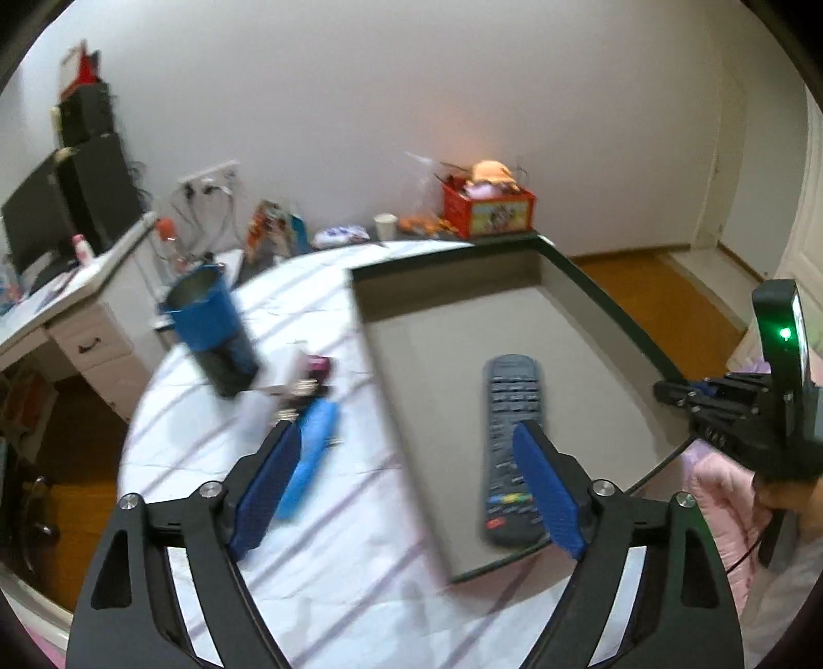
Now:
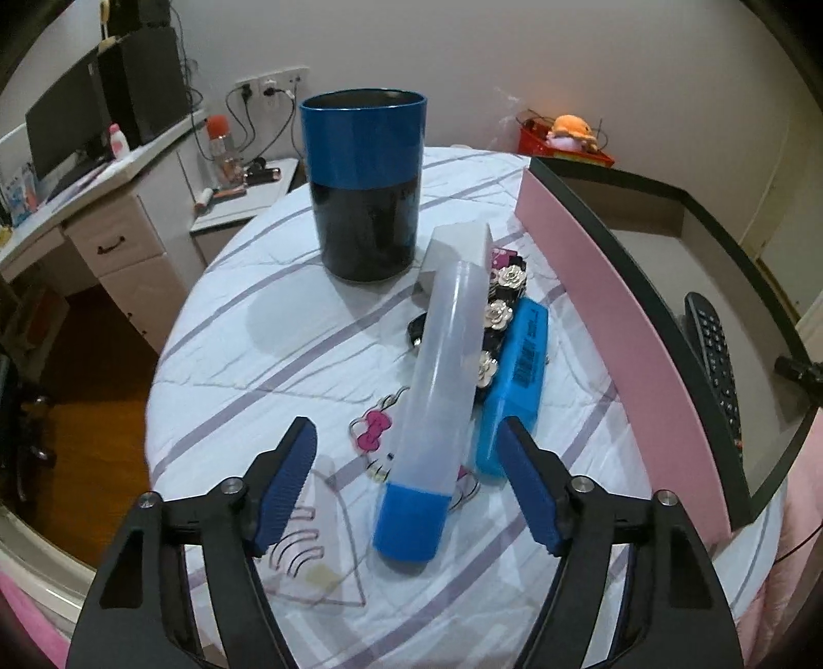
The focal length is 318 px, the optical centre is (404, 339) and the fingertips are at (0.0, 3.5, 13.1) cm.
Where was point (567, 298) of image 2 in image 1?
[367, 390]
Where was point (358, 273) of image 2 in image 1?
[226, 392]
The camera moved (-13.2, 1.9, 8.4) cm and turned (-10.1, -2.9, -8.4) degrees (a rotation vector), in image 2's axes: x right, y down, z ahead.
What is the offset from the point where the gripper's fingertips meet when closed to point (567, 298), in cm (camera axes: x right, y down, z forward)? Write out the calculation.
In image 1: (367, 390)
Lens distortion: too large to triangulate
Depth by eye ≈ 19.8 cm
Right of the camera ≈ 11.2 cm
Down from the camera ≈ -2.8 cm
Offset = (right, down, depth) - fingertips = (11.2, -2.8, 19.8) - (0.0, 3.5, 13.1) = (11.2, -6.3, 6.7) cm
Between the fingers? no
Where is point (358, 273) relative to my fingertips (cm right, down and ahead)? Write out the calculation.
In image 1: (226, 392)
Lens distortion: too large to triangulate
Depth by eye ≈ 19.1 cm
Right of the camera = (x - centre x) · depth / focal length = (358 - 404) · 19.1 / 318 = -2.8 cm
Down from the camera = (y - centre y) · depth / focal length = (273 - 339) · 19.1 / 318 = -4.0 cm
Offset = (right, down, depth) - fingertips = (-2.8, -4.0, 19.1) - (0.0, 3.5, 13.1) = (-2.8, -7.5, 6.0) cm
Between the fingers? no
